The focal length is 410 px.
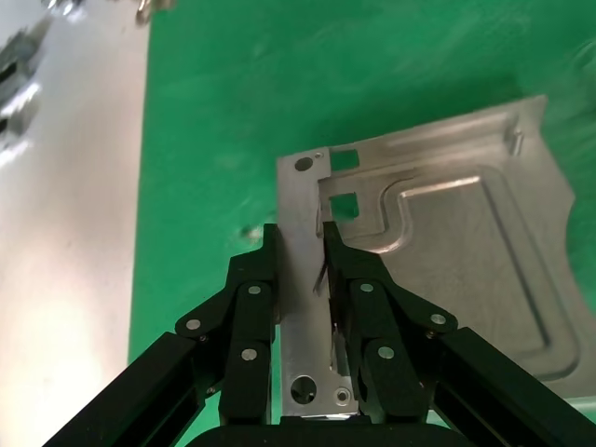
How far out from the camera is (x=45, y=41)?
53.0 cm

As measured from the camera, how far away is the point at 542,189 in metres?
0.17

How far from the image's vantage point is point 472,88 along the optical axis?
0.651ft

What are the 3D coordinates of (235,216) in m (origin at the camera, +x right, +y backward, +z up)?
(-0.036, -0.229, 0.004)

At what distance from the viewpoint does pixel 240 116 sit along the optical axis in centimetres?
24.5

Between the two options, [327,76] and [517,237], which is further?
[327,76]

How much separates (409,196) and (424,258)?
2.9 cm

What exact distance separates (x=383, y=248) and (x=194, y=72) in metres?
0.18

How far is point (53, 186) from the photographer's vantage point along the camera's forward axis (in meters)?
0.45

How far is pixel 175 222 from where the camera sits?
243 millimetres

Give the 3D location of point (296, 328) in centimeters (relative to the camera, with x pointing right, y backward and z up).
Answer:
(-0.1, -13.7, -3.5)

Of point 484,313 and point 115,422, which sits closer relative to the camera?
point 115,422

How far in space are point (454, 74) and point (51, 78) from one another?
1.672 ft

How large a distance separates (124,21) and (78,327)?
357mm

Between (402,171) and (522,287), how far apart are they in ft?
0.23

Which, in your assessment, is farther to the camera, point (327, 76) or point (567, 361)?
point (327, 76)

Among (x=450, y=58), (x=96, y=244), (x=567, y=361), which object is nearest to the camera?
(x=567, y=361)

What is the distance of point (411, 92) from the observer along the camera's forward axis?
0.21 meters

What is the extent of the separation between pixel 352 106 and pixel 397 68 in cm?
3.0

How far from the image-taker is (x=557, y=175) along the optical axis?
172 millimetres

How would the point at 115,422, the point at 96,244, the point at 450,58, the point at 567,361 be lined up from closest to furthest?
the point at 115,422 < the point at 567,361 < the point at 450,58 < the point at 96,244

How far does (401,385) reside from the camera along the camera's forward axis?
8.6 cm

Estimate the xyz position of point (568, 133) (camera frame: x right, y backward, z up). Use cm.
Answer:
(11.5, -17.9, 3.8)
